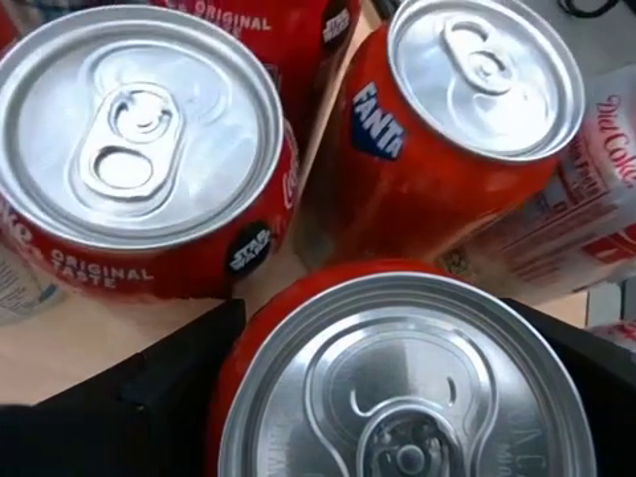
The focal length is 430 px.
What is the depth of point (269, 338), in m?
0.069
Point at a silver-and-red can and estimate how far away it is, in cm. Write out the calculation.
Location: (392, 378)
Edge pixels: (221, 368), (563, 368)
Apparent size = 563 - 221 = 342 px
Real size ≈ 5.7 cm
Depth = focal length · real size / apparent size = 430 · 5.7 / 342 = 7.2 cm
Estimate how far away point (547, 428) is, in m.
0.067
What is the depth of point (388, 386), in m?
0.067
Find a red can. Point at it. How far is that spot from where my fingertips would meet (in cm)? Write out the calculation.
Where the fingertips would meet: pixel (375, 315), depth ≈ 10.9 cm
Red can: pixel (457, 119), depth ≈ 10.2 cm
Forward = object depth - fingertip depth = 10.2 - 10.9 = -0.7 cm
Right of the fingertips ≈ 1.9 cm
Down from the fingertips ≈ -4.7 cm
Distance = √(forward² + right² + down²) = √((-0.7)² + 1.9² + (-4.7)²) = 5.1 cm
